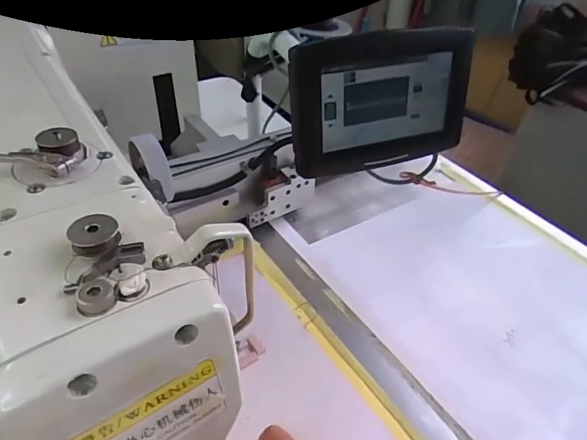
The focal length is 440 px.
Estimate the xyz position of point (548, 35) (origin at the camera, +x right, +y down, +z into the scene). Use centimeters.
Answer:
(72.9, -52.7, 120.1)

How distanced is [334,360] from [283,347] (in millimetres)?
59

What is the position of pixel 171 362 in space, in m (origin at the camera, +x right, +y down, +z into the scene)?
(-0.061, 0.072, 0.222)

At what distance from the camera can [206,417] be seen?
0.260m

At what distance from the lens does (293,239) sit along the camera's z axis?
62.9 centimetres

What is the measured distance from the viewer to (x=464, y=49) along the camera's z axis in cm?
45.3

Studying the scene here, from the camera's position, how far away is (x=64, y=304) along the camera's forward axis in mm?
219

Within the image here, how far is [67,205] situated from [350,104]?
27.6 centimetres

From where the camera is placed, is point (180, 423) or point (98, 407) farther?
point (180, 423)

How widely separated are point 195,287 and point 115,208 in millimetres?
83

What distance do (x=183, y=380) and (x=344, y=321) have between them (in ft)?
1.054

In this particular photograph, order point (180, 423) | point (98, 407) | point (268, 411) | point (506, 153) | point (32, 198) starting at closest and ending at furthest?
point (98, 407), point (180, 423), point (32, 198), point (268, 411), point (506, 153)

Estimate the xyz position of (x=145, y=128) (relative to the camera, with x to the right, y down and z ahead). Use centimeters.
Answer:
(-24.9, -15.5, 75.6)

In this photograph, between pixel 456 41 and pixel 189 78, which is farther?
pixel 189 78

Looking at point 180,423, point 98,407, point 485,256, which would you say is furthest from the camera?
point 485,256

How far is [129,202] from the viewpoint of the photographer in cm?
28.2

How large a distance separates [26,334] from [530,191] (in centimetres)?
155.9

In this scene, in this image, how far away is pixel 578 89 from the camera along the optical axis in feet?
3.948

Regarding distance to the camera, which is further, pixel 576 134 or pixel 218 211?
pixel 576 134

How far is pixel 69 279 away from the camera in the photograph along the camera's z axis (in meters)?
0.229

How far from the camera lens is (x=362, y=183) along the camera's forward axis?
728mm

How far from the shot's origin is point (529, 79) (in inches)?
49.97

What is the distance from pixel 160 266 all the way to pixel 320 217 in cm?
46.5
